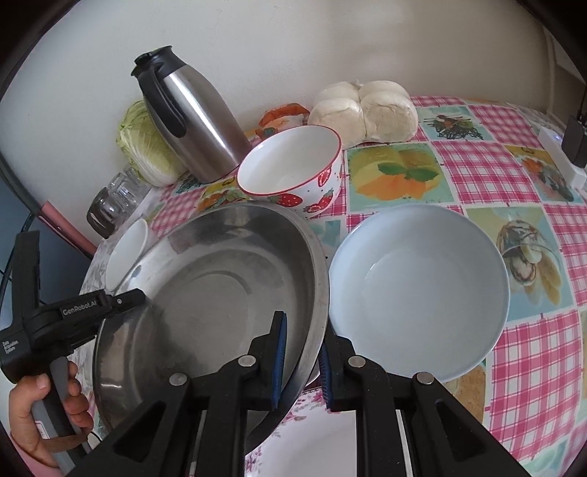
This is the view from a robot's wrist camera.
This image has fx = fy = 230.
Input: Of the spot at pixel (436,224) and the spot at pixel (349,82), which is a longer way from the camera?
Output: the spot at pixel (349,82)
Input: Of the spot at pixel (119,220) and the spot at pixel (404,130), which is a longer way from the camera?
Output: the spot at pixel (119,220)
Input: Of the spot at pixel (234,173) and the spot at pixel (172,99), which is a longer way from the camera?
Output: the spot at pixel (234,173)
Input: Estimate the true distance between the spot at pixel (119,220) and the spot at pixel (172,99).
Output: 42.2 centimeters
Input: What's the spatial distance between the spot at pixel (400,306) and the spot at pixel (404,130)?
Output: 22.7 centimeters
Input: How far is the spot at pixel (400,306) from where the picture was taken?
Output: 13.5 centimeters
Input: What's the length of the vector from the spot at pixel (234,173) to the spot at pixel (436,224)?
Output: 32.4 centimeters
